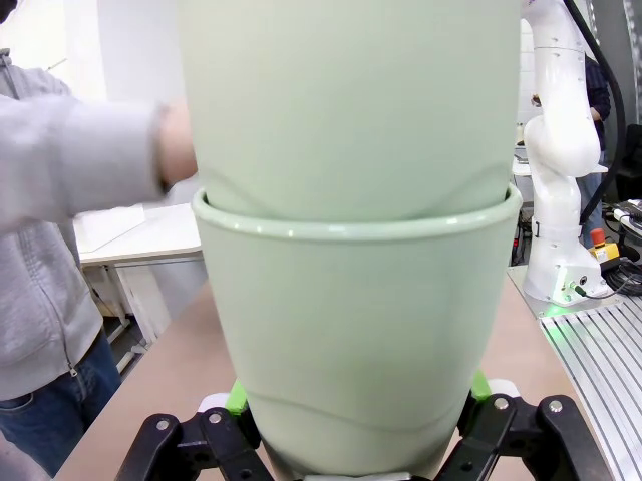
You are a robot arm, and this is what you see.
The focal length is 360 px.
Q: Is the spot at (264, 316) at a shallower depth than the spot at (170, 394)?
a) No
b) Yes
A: b
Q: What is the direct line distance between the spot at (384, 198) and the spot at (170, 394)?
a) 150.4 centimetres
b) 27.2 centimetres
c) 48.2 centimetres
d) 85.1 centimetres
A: c
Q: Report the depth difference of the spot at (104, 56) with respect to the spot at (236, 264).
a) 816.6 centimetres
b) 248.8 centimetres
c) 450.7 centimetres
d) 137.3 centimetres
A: d
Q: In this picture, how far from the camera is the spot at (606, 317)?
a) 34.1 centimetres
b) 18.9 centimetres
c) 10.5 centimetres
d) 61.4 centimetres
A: d
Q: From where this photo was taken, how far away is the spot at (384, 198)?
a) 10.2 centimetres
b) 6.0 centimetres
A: b
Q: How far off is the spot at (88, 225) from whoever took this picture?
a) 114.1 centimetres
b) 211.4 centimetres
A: a
